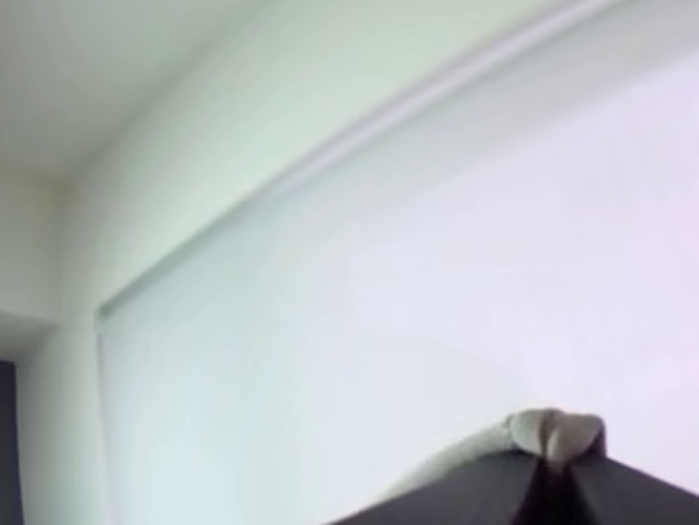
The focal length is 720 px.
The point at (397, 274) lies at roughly 0.913 m from the camera.
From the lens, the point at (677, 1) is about 0.717 m away.
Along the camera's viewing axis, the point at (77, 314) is 1.566 m out.
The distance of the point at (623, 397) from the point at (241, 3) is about 1.019 m.
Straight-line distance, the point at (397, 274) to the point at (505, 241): 0.161 m.
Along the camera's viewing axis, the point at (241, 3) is 1.303 m out.
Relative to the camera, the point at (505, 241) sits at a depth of 0.811 m.
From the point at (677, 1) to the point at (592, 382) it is 0.448 m.
